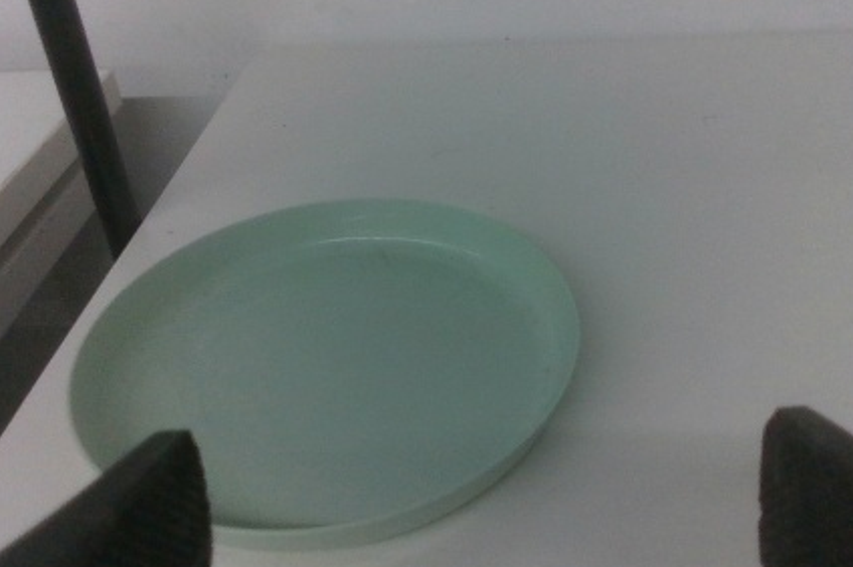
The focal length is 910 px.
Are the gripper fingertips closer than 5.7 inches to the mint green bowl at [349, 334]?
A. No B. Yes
A

